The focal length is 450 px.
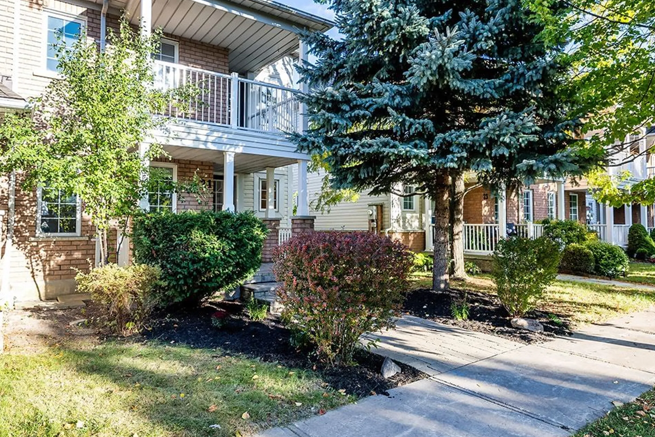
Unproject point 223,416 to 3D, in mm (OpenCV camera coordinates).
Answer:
(-881, 1688, 4098)

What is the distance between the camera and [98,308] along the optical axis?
8.19 metres

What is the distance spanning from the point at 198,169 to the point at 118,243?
12.2ft

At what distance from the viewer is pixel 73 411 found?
4219 millimetres

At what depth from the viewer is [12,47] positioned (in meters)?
8.90

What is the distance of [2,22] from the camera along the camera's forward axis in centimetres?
879

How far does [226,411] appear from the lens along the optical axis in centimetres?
419

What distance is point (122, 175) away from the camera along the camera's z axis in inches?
310

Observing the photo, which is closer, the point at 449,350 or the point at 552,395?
the point at 552,395

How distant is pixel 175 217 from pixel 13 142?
8.59 feet

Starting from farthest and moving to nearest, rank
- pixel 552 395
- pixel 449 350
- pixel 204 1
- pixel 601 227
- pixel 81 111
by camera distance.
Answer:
1. pixel 601 227
2. pixel 204 1
3. pixel 81 111
4. pixel 449 350
5. pixel 552 395

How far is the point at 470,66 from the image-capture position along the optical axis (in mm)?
7297

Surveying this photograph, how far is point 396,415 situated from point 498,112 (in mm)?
6084

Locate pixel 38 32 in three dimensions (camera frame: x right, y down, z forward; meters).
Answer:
(-6.28, -4.10, 9.85)

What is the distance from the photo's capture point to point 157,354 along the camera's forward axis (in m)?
5.89

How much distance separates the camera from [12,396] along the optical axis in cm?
455

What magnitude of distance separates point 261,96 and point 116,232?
185 inches

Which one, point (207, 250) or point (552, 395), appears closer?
point (552, 395)

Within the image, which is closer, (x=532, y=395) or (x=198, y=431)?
(x=198, y=431)

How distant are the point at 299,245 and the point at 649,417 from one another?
12.5 feet

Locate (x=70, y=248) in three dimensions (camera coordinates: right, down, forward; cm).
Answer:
(-544, 59, 998)

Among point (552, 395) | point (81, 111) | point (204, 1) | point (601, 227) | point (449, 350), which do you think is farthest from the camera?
point (601, 227)

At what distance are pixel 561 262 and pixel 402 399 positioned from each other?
1121 cm
